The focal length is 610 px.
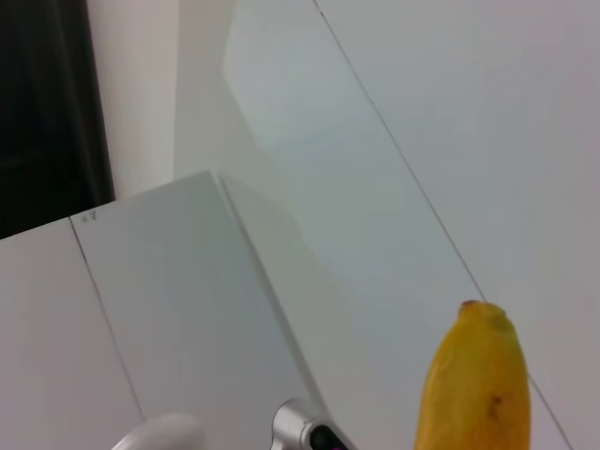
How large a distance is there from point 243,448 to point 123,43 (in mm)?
1260

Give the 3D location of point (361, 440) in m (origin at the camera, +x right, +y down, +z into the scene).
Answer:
(0.111, 0.391, 1.119)

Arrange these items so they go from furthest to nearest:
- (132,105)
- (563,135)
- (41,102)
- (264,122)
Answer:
(41,102) > (132,105) > (264,122) > (563,135)

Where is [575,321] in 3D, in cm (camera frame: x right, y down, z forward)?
(24.0, 8.4, 53.7)

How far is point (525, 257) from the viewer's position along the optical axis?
567 mm

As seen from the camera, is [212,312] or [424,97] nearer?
[424,97]

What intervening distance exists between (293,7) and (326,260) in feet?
1.26

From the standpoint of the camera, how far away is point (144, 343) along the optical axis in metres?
1.33

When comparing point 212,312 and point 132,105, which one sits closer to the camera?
point 212,312

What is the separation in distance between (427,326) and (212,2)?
67.3cm

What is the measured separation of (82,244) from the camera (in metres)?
1.40

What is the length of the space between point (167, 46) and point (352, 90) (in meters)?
0.82

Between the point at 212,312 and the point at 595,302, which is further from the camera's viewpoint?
the point at 212,312

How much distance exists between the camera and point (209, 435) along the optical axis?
1279 millimetres

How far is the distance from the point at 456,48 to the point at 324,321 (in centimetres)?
63.2

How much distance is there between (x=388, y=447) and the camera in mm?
1010

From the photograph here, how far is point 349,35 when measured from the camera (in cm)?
71.2

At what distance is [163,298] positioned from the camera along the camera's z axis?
4.484 ft

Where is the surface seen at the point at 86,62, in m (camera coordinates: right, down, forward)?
(-0.946, -0.720, 2.784)

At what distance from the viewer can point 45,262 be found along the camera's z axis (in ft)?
4.52

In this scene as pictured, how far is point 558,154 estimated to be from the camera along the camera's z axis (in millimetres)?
497

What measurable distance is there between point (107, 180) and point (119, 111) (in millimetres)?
1098

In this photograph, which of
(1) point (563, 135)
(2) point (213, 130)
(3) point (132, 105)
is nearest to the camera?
(1) point (563, 135)
